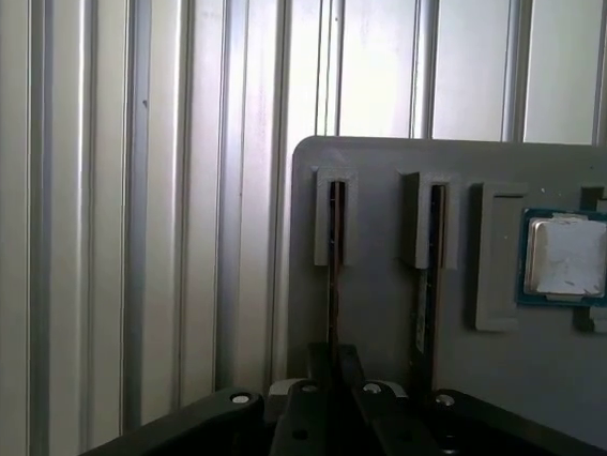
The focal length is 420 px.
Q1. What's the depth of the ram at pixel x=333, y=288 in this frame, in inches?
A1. approximately 6.5 inches

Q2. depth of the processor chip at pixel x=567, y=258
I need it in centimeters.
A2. approximately 16.2 centimeters

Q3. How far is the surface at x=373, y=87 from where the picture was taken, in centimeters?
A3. approximately 17.5 centimeters

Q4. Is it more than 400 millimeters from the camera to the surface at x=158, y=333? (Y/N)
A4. N

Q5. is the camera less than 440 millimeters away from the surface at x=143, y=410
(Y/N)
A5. Y

